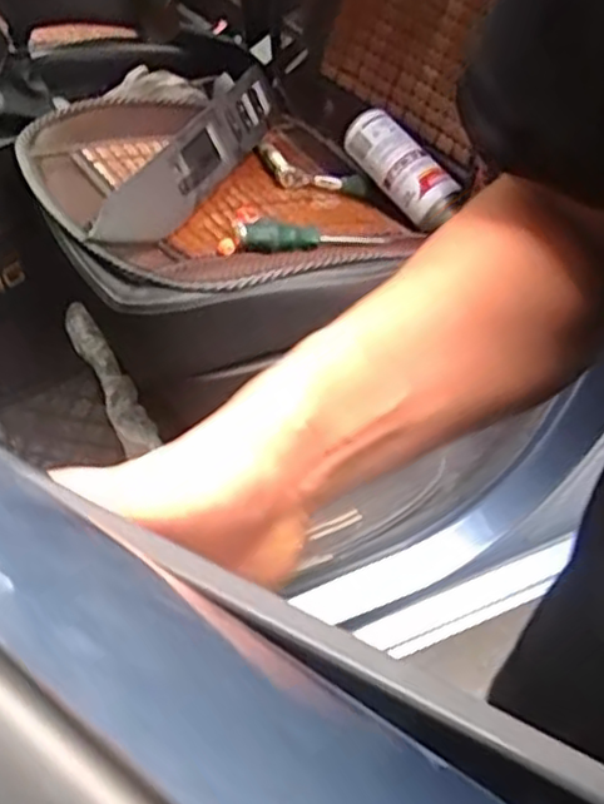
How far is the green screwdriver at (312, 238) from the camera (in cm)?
85.3
